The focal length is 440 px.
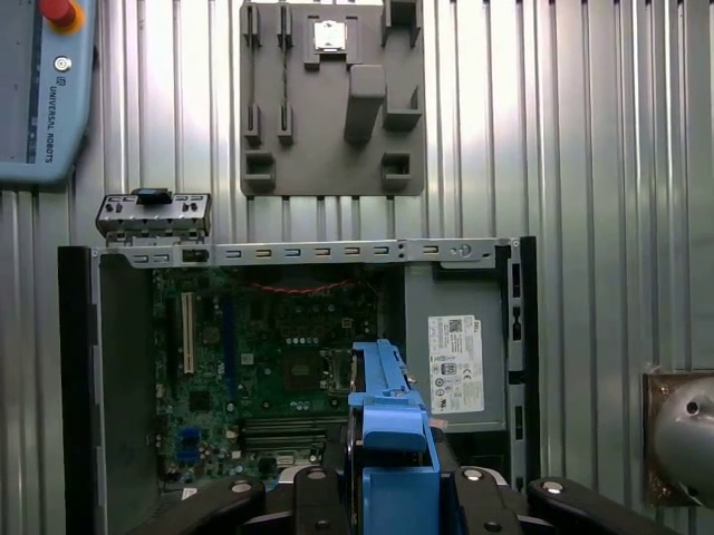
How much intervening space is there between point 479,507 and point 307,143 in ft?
1.484

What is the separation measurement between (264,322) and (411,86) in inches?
12.36

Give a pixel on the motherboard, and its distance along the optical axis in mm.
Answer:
(279, 356), 482 mm

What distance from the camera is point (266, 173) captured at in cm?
47.2

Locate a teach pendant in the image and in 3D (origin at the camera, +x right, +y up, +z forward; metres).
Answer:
[45,88], at (-0.324, 0.192, 0.454)

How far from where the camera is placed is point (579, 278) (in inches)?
20.57

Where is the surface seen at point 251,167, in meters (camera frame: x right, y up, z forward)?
(-0.112, 0.112, 0.468)

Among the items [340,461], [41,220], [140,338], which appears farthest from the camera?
[41,220]

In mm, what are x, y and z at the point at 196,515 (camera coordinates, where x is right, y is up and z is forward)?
(-34, -52, 93)

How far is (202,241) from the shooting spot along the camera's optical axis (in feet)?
1.224

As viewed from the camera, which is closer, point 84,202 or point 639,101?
point 84,202

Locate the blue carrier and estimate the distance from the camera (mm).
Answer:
(385, 424), 125 mm

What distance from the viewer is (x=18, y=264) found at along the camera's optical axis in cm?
48.7

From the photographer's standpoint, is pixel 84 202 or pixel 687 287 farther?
pixel 687 287

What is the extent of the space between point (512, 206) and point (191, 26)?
1.393 feet

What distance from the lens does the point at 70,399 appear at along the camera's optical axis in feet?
1.051

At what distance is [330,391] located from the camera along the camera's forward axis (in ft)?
1.586

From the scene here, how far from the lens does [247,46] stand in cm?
48.8

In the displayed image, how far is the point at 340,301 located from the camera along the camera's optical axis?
48.5 cm

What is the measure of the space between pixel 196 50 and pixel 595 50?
470mm
